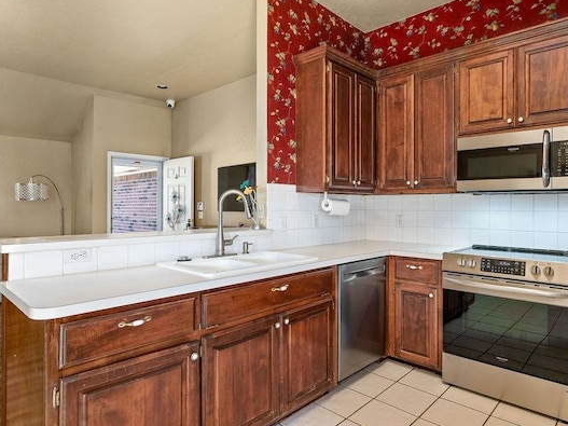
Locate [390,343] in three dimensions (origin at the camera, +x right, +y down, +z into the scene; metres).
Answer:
(0.83, 1.01, 2.81)

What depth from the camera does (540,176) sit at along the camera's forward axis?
2.25 m

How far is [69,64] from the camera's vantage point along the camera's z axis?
4.58 m

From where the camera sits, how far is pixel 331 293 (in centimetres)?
234

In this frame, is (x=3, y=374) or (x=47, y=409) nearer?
(x=47, y=409)

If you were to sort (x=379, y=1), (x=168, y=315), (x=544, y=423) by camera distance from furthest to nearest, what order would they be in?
1. (x=379, y=1)
2. (x=544, y=423)
3. (x=168, y=315)

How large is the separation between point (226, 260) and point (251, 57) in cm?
293

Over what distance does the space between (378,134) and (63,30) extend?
3261mm

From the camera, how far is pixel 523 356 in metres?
2.15

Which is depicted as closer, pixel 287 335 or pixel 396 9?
pixel 287 335

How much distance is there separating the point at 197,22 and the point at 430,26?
215cm

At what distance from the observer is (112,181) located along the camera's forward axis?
5.59 metres

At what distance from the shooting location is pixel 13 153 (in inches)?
239

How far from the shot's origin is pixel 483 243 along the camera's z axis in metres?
2.87

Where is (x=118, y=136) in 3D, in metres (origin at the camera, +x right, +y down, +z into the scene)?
(-2.50, -1.15, 5.69)

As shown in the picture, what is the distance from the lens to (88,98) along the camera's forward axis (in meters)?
5.59

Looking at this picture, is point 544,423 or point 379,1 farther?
point 379,1

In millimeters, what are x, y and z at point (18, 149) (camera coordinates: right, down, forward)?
(-4232, -1015, 6106)

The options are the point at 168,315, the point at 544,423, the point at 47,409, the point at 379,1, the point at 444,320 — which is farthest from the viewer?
the point at 379,1

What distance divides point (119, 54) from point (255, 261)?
10.8 feet

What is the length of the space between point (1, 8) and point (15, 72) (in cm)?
178

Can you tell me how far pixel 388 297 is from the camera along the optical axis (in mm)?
2795

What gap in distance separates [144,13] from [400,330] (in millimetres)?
3531
